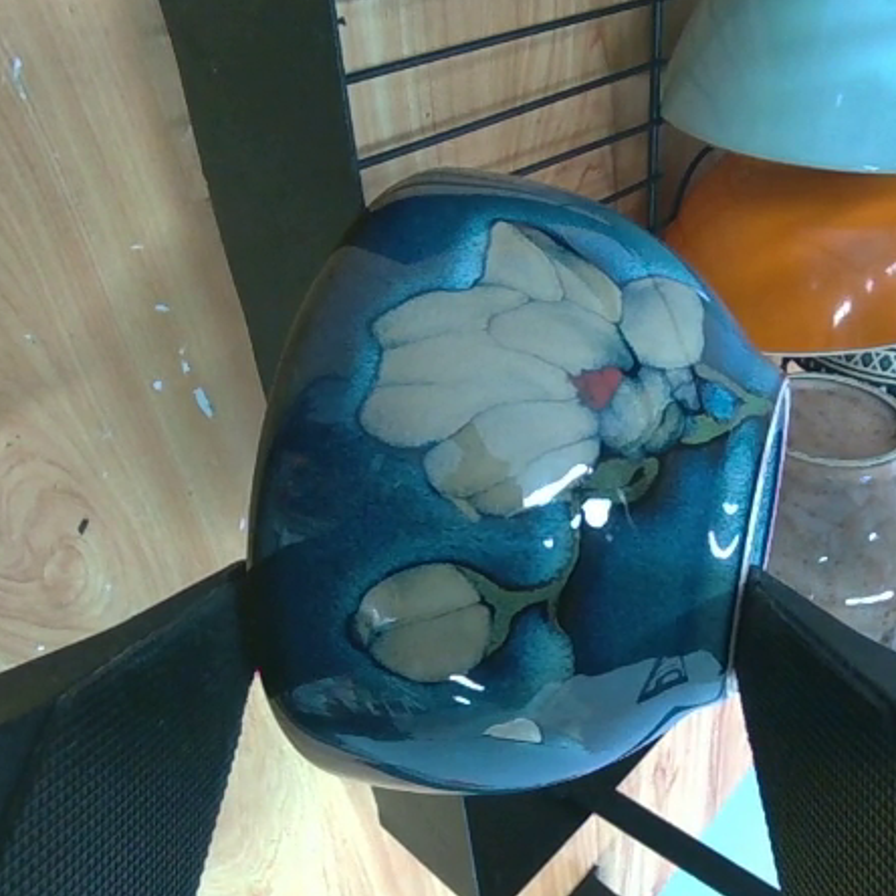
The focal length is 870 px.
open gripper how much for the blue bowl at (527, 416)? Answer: Around 7.5 centimeters
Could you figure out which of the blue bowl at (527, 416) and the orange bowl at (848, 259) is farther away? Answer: The orange bowl
